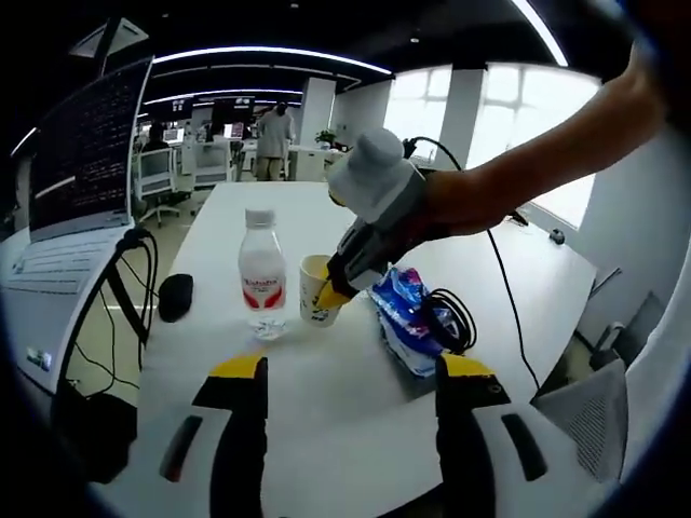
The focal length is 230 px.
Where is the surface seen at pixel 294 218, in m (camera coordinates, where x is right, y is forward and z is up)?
(-0.172, 0.648, 0.118)

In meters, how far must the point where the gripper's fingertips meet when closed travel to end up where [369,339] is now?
0.203

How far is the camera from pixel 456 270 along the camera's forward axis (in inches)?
21.28

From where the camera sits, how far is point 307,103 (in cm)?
467.1

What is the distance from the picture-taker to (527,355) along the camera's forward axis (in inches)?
11.92

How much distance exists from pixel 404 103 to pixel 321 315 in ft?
15.268

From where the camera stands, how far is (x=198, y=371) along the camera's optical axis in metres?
0.209

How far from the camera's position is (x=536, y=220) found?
1926 millimetres

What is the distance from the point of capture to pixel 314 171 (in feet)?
10.494

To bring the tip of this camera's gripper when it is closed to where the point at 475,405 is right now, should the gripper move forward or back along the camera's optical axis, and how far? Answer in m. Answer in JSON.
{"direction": "back", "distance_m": 0.070}

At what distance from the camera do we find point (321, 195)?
2.901 feet

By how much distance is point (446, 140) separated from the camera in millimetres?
2883

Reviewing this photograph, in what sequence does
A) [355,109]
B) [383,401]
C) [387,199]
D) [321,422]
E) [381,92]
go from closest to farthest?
1. [387,199]
2. [321,422]
3. [383,401]
4. [381,92]
5. [355,109]

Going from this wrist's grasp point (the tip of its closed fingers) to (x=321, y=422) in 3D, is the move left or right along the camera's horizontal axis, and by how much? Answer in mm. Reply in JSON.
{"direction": "left", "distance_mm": 31}

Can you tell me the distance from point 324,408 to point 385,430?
0.241 ft

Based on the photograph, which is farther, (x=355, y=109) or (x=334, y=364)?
(x=355, y=109)

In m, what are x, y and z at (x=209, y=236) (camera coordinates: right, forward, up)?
(-0.355, 0.486, 0.054)

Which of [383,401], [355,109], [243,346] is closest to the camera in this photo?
[383,401]

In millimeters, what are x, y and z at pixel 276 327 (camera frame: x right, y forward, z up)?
(-98, 276, -90)

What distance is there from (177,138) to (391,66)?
4204 millimetres

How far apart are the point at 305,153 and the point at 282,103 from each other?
0.884 m

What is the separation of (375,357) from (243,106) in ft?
11.156

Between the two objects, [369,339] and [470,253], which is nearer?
[369,339]

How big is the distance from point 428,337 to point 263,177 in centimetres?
289.7

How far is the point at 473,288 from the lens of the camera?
0.476 metres

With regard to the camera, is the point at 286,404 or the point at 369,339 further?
the point at 369,339

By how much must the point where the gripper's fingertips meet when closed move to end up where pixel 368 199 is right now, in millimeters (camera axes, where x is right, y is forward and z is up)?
(15, 54, 98)
